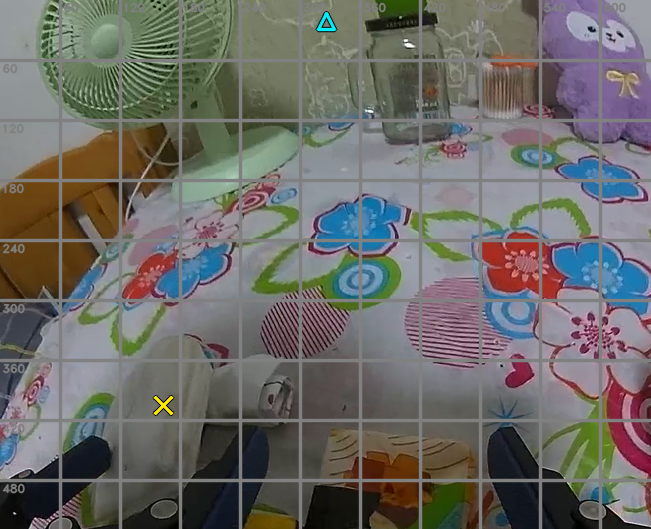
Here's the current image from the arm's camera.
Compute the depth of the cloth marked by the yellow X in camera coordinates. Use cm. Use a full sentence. The cloth marked by the yellow X sits 13.5 cm from the camera.
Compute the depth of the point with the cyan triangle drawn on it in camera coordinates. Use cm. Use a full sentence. Measured from the camera, the point with the cyan triangle drawn on it is 43.7 cm away.
